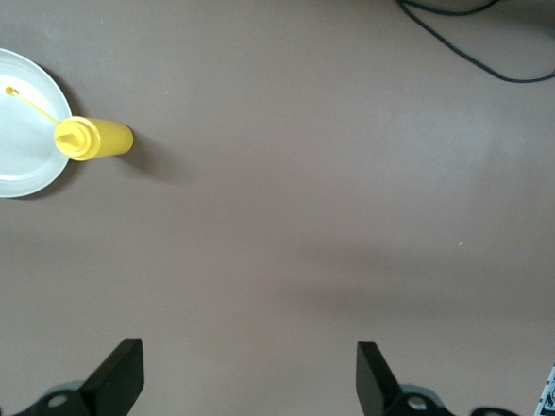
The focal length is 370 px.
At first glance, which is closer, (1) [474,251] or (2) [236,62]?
(2) [236,62]

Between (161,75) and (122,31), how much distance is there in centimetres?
7.7

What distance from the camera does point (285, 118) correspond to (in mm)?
551

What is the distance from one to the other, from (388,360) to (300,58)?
1.737 ft

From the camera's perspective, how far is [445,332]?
2.119 feet

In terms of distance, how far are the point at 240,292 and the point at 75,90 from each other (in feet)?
1.268

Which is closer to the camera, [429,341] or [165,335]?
[165,335]

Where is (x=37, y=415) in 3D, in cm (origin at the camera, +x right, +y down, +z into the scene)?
(-6.6, 5.7, 9.8)

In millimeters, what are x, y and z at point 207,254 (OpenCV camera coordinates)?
(-111, 73, 576)

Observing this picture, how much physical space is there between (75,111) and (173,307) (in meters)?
0.329

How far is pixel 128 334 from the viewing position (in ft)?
1.928

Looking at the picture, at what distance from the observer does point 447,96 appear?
0.571 meters

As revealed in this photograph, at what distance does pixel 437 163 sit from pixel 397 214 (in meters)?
0.103

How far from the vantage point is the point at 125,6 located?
1.653 ft

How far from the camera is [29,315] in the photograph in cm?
56.7

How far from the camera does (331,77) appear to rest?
21.59 inches

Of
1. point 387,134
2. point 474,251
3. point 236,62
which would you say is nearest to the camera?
point 236,62

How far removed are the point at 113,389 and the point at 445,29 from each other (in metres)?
0.625

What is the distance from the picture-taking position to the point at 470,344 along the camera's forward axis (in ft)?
2.152

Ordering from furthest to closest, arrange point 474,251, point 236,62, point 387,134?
point 474,251 → point 387,134 → point 236,62

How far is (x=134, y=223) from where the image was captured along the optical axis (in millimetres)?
556

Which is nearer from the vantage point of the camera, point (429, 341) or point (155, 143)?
point (155, 143)

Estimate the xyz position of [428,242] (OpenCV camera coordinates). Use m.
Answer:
(0.253, 0.059, 0.611)
